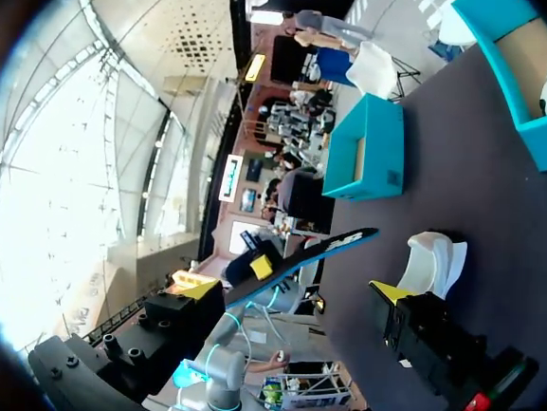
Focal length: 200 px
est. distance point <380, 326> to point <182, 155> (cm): 722.0
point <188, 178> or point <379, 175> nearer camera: point <379, 175>
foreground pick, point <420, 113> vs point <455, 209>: point <455, 209>
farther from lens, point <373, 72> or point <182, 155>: point <182, 155>
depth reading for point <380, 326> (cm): 7.6
